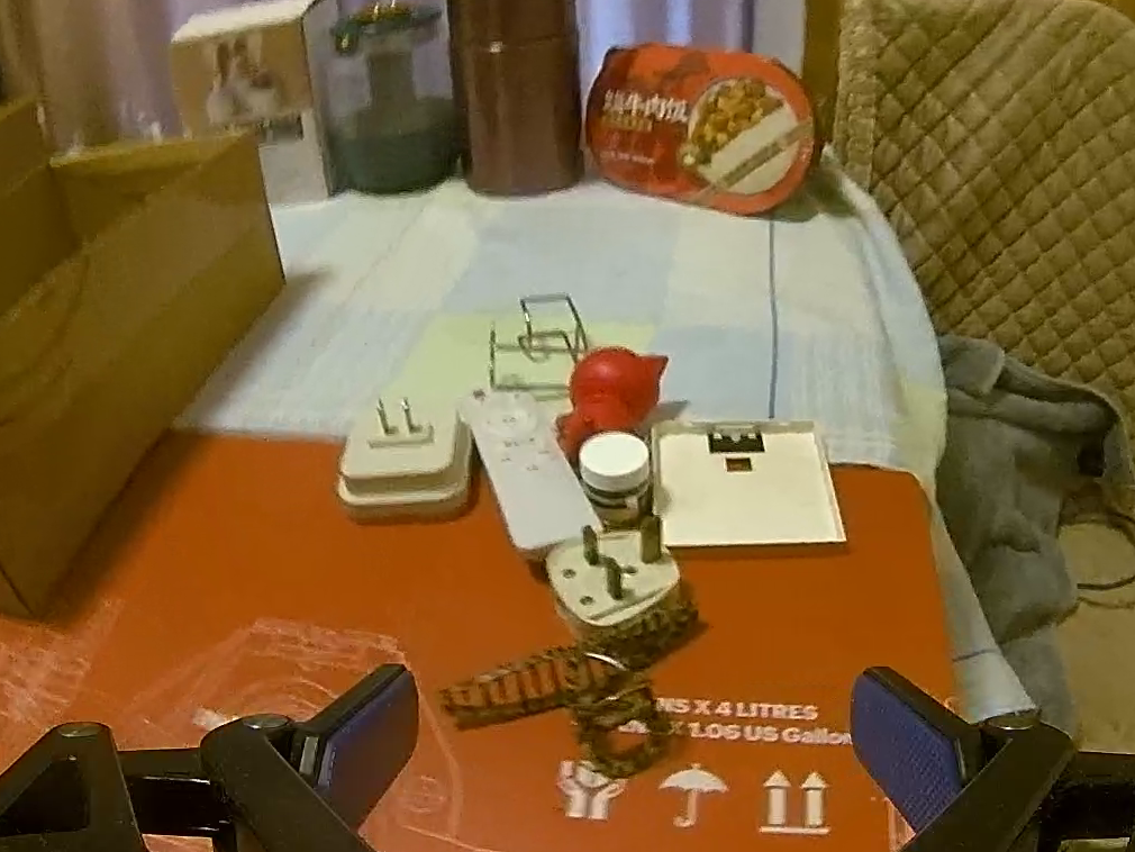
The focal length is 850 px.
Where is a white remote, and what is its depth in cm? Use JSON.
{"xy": [546, 508], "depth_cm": 38.0}
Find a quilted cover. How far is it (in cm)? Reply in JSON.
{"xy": [1052, 159], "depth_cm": 66.2}
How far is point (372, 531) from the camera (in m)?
0.397
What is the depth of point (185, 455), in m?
0.445
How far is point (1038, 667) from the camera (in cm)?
64.2
